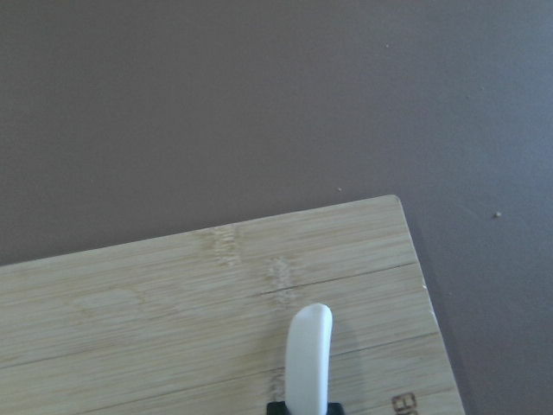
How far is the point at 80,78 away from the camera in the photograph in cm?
21.7

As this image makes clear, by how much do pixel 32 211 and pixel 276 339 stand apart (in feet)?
0.433

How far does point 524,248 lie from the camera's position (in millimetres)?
203

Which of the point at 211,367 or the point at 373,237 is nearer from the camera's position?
the point at 211,367

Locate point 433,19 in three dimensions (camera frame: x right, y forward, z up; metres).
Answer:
(0.095, 0.244, 0.116)

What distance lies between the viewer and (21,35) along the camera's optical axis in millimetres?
222

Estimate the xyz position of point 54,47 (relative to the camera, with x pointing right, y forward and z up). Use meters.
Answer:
(-0.123, 0.221, 0.090)

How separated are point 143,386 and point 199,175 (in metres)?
0.099

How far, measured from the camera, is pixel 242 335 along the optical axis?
0.168 meters

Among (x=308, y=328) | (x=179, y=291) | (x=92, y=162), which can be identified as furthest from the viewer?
(x=92, y=162)

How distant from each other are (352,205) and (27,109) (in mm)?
175

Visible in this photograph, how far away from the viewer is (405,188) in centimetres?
20.9

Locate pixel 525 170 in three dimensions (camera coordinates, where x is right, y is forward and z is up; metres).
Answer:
(0.134, 0.216, 0.021)

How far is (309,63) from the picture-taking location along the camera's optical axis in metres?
0.228

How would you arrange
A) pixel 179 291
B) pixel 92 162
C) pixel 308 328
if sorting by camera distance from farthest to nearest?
pixel 92 162 > pixel 179 291 > pixel 308 328

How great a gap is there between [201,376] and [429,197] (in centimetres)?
14.0

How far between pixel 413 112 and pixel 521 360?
0.442 ft

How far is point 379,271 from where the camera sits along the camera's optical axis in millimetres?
179

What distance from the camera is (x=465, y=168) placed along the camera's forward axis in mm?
215

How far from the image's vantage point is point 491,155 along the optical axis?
21.8 centimetres

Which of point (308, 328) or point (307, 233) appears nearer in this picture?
point (308, 328)
